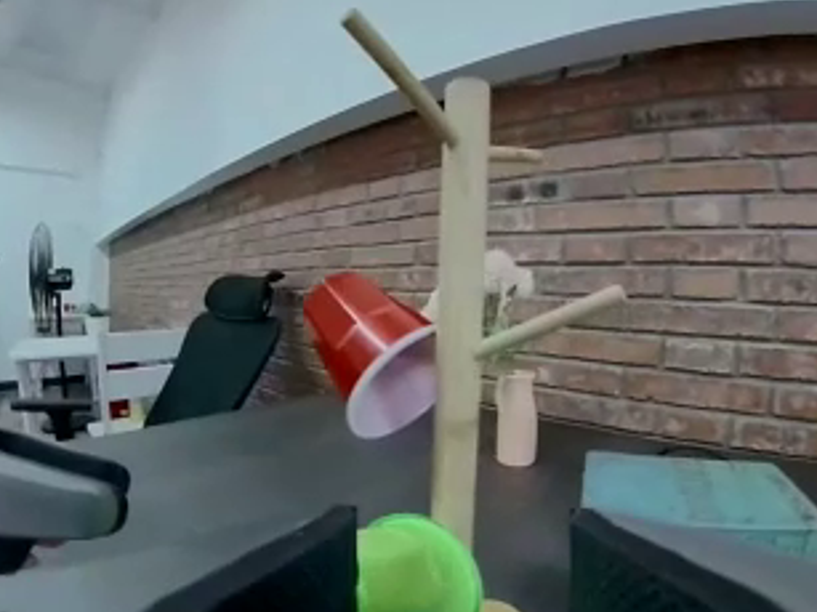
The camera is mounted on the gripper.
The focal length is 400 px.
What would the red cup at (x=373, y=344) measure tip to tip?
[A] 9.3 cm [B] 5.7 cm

[A]

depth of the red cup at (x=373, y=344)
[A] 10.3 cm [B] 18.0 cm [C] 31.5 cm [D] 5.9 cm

[B]

